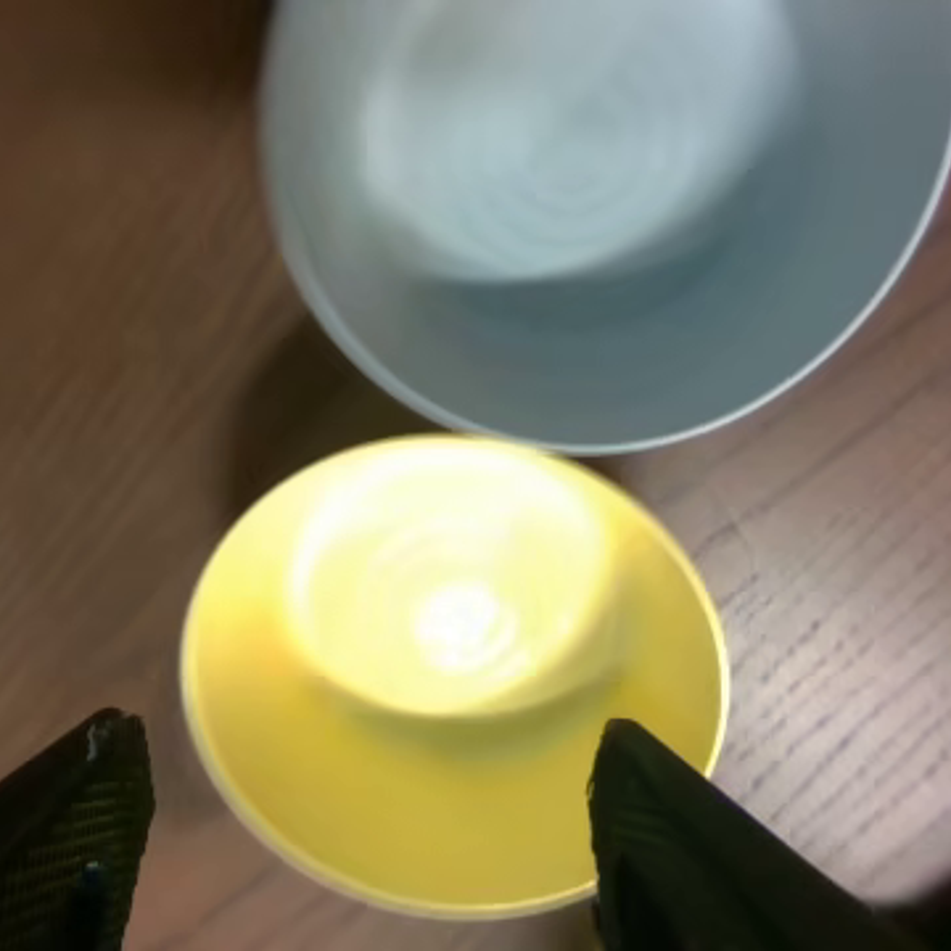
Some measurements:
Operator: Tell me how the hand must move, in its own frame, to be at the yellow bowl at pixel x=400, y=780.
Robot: 1.0 cm to the right, 10.0 cm down and 10.3 cm forward
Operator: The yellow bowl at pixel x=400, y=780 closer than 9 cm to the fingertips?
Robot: no
